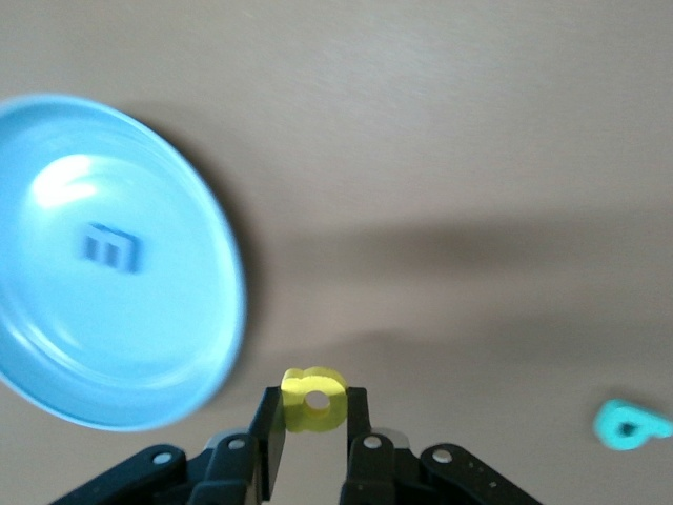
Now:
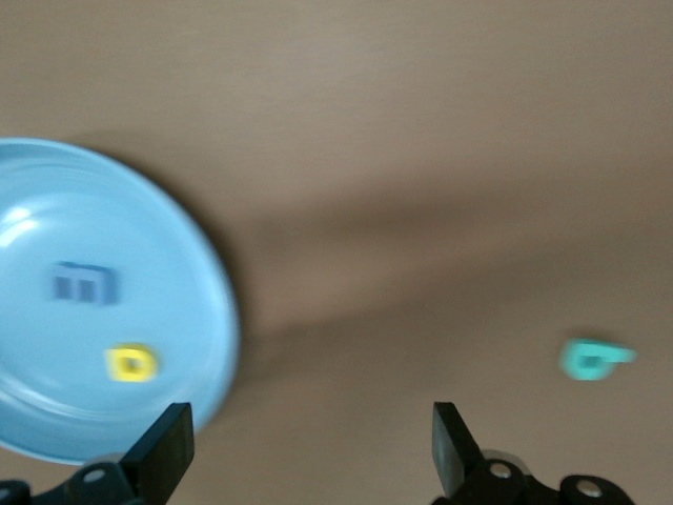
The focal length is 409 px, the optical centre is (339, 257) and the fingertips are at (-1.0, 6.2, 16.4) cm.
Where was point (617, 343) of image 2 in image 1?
[660, 413]
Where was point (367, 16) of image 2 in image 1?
[428, 15]
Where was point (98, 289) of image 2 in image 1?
[122, 256]
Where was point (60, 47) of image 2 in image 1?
[126, 13]
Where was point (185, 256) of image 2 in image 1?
[209, 239]
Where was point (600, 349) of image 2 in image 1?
[640, 417]
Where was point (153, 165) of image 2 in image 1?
[194, 144]
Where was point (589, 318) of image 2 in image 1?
[633, 379]
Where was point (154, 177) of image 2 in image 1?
[193, 158]
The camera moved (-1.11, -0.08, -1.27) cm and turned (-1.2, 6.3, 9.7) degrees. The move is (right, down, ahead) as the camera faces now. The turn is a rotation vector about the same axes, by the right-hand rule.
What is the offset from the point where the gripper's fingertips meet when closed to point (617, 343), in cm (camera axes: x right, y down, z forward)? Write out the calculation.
Match in image 1: (660, 413)
Lens distortion: small
With the camera's turn undone = (660, 413) rotated by (1.2, -6.3, -9.7) degrees = (610, 344)
Shift in x = 610 - 617 = -7 px, too small to triangulate
Depth ≈ 25.5 cm
Right of the camera ≈ 17.6 cm
Down from the camera ≈ 5.4 cm
From the fingertips = (right, down, depth) - fingertips = (17.6, 5.4, 25.5) - (-1.0, 6.2, 16.4) = (18.6, -0.8, 9.1) cm
Between the fingers? no
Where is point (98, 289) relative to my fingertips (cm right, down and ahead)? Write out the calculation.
Match in image 1: (122, 256)
Lens distortion: small
With the camera's turn undone = (122, 256) rotated by (1.2, -6.3, -9.7) degrees = (63, 290)
Shift in x = 63 - 98 = -35 px
Pixels from centre = 63 - 339 = -276 px
Depth = (focal length · move right - pixels from centre · move ahead) / shift = (409 · (-1.11) - (-276) · (-1.27)) / (-35) = (-453.99 - 350.52) / (-35) = -804.51 / (-35) = 23.0 cm
Right of the camera ≈ -13.7 cm
Down from the camera ≈ 1.9 cm
From the fingertips = (right, down, depth) - fingertips = (-13.7, 1.9, 23.0) - (-1.0, 6.2, 16.4) = (-12.7, -4.3, 6.6) cm
Between the fingers? no
